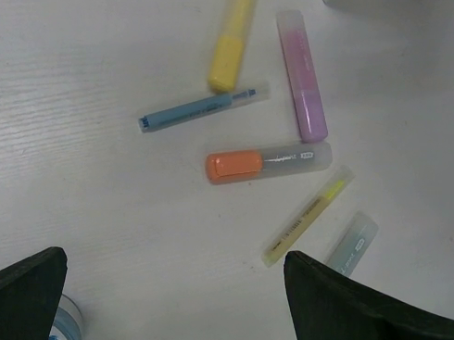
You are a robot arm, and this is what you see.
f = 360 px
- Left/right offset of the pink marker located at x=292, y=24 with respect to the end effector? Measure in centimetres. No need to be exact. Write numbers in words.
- Right ten centimetres.
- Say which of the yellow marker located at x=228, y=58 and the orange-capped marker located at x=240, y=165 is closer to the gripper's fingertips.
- The orange-capped marker.
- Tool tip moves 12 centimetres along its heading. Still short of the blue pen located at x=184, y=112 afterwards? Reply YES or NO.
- YES.
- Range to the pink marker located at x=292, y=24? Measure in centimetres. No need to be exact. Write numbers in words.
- Thirty-two centimetres.
